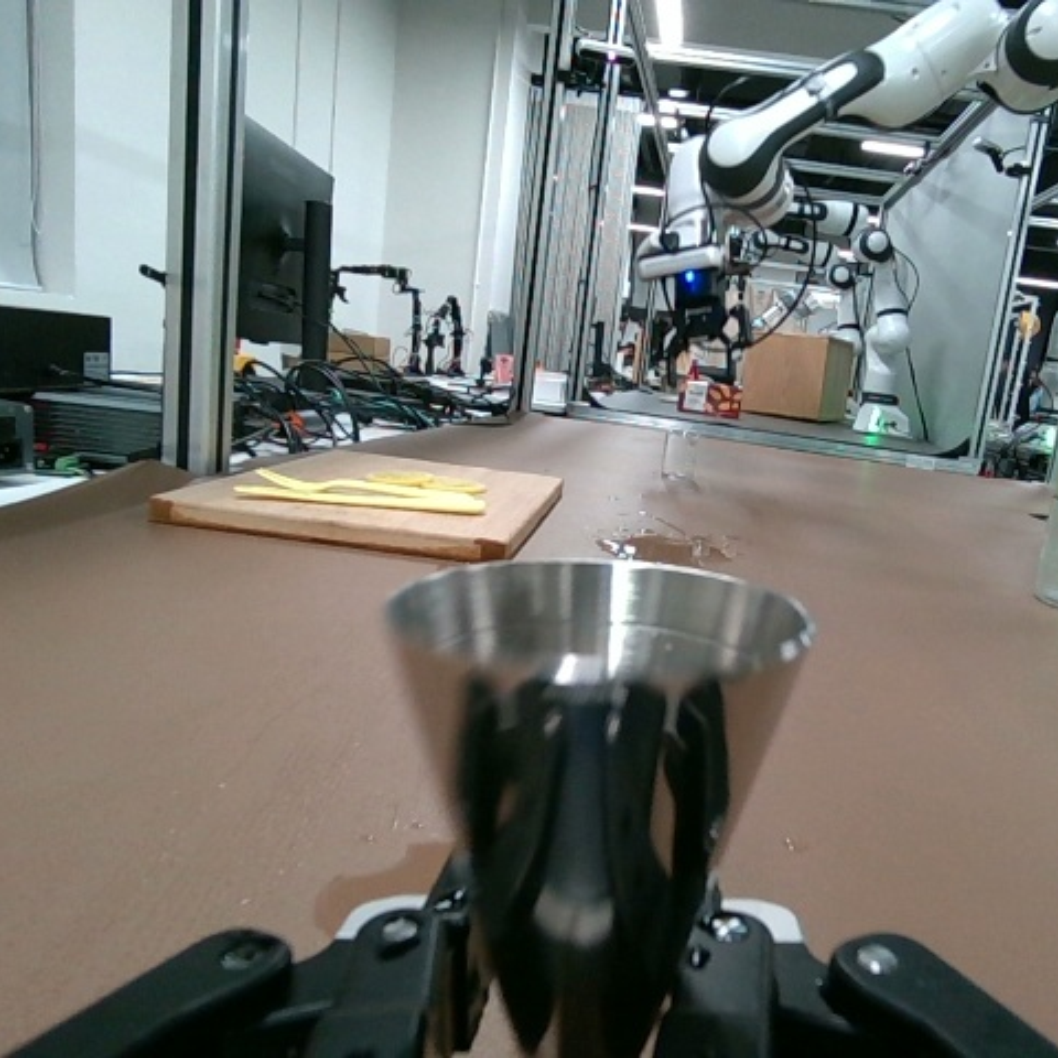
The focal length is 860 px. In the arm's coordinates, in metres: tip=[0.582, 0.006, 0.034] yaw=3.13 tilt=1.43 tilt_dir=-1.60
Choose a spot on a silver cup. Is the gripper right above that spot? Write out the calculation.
Silver cup: pixel (600, 684)
Going straight down, the gripper lands at: (587, 861)
Offset right in the picture ≈ -0.001 m
Offset up in the picture ≈ -0.065 m (measured parallel to the ground, though from here the point appears above the landing spot)
Picture right, in the arm's axes = (cos(yaw), sin(yaw)) = (cos(3.13), sin(3.13)) = (-1.000, 0.012)
Picture up, in the arm's axes = (-sin(yaw), cos(yaw)) = (-0.012, -1.000)
Move = offset right * picture right + offset up * picture up = -0.001 * (-1.000, 0.012) + (-0.065) * (-0.012, -1.000) = (0.002, 0.065) m
Goal = tip + move = (0.582, 0.006) + (0.002, 0.065) = (0.584, 0.071) m
Distance to move = sqrt(0.002^2 + 0.065^2) = 0.065 m
Lined up (within 0.02 m)? 0.065 >= 0.02, so no
